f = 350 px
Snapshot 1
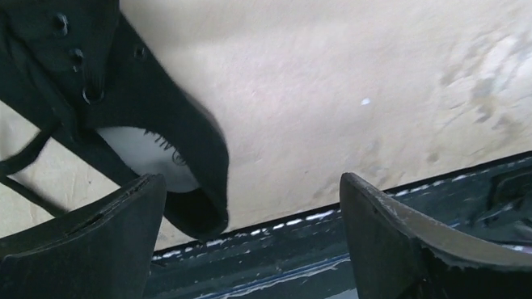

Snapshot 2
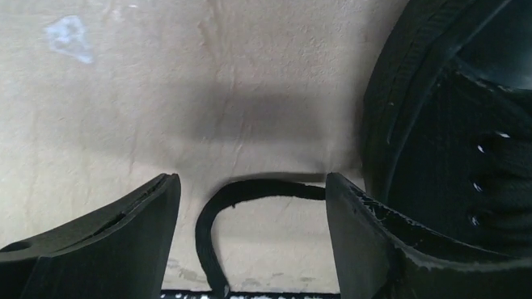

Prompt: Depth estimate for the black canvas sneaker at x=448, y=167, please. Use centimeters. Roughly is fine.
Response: 11 centimeters

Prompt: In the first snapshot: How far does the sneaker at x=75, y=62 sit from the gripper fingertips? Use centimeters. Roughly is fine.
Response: 9 centimeters

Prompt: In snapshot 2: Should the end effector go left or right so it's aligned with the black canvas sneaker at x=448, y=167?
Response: Right

